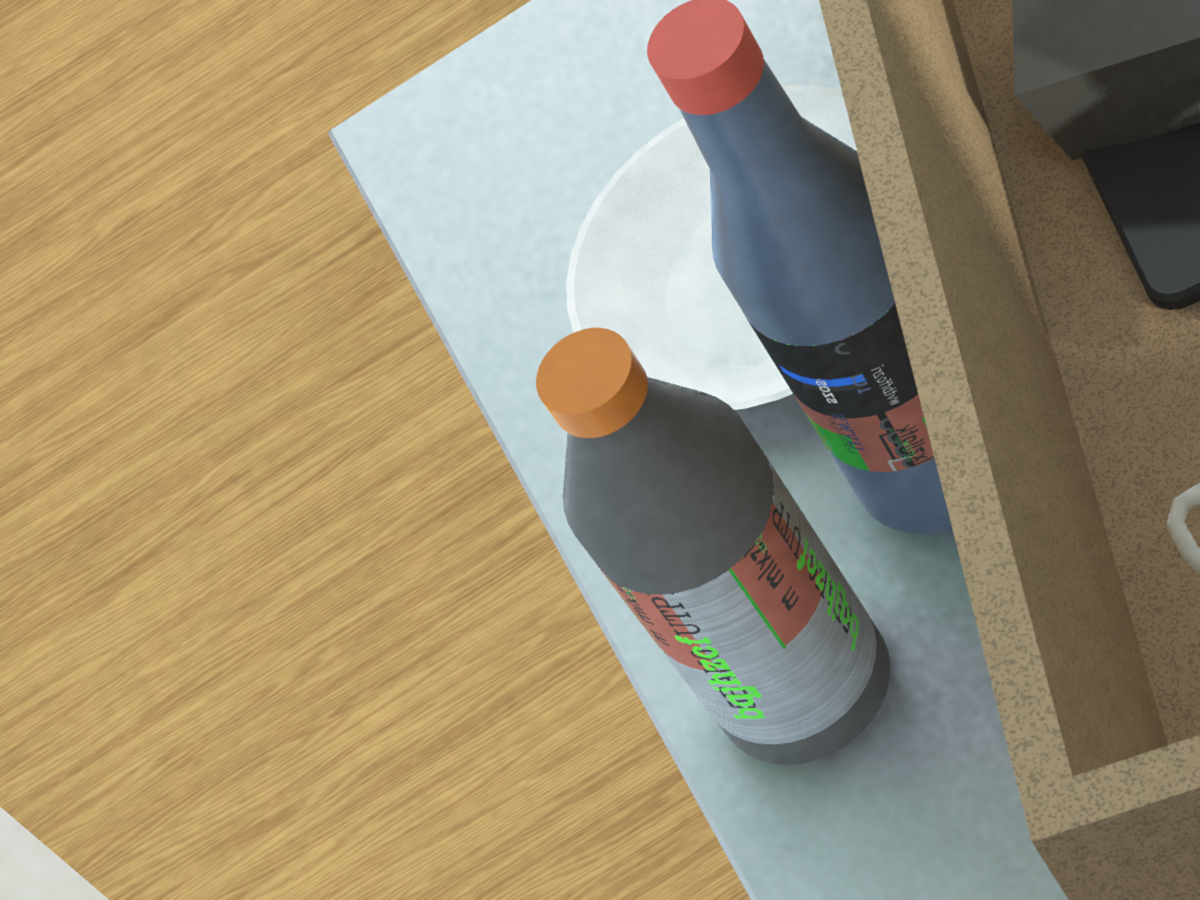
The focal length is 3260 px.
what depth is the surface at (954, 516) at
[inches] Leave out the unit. 32.7
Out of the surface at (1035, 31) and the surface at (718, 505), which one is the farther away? surface at (1035, 31)
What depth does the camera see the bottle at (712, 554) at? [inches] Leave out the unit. 38.3
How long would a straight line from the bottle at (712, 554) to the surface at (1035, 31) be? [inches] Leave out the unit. 10.3
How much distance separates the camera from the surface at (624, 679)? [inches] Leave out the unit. 90.4
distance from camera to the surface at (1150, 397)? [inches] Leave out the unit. 43.0
